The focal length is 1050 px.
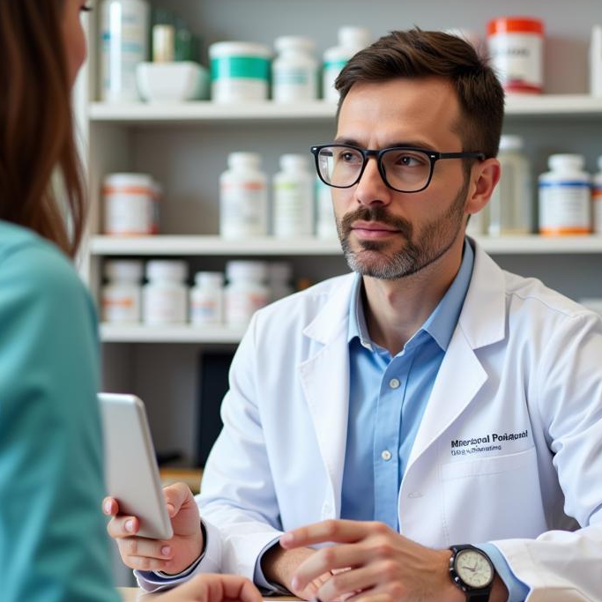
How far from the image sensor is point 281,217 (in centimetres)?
241

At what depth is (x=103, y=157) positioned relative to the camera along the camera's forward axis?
2.50 m

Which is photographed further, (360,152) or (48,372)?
(360,152)

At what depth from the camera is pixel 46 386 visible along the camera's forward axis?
60 centimetres

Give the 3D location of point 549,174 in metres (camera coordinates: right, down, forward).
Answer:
(0.55, -0.28, 2.32)

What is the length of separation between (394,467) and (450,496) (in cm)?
9

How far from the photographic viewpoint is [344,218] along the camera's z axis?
1.51m

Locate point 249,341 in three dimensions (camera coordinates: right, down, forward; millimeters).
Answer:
(-77, 61, 1591)

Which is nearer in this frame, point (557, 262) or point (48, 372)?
point (48, 372)

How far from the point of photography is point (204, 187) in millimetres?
2665

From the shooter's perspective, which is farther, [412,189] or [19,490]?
[412,189]

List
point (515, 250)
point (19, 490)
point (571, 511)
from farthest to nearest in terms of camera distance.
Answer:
point (515, 250) → point (571, 511) → point (19, 490)

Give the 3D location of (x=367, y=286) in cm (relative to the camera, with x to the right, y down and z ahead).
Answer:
(10, -2, 157)

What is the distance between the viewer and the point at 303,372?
1519 mm

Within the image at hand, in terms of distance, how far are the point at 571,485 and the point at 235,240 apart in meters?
1.24

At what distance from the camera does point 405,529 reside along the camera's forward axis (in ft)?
4.54

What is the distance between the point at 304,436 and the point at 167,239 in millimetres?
1052

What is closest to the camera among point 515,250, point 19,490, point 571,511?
point 19,490

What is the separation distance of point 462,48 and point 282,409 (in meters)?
0.60

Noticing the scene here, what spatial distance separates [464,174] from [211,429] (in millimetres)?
1219

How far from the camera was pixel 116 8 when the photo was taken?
2420mm

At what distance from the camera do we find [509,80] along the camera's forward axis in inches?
90.9

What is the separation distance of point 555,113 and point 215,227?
0.88 metres
